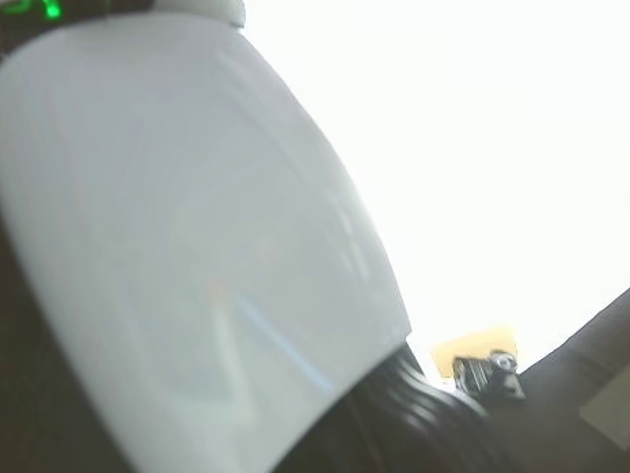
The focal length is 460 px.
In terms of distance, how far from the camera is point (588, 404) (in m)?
1.611

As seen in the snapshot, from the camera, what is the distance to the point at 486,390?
31.3 centimetres

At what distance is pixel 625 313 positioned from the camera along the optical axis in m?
1.733

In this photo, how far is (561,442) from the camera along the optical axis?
1.594 meters

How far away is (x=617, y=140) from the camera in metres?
0.520

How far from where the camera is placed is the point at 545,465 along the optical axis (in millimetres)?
1581
